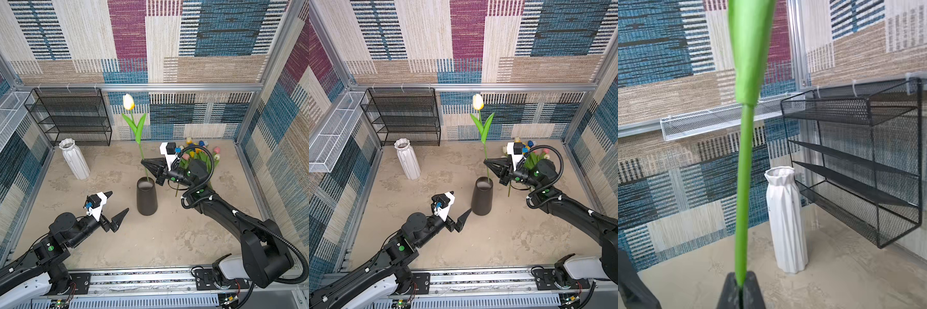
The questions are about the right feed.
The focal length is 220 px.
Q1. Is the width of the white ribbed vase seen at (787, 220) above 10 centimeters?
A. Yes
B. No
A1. B

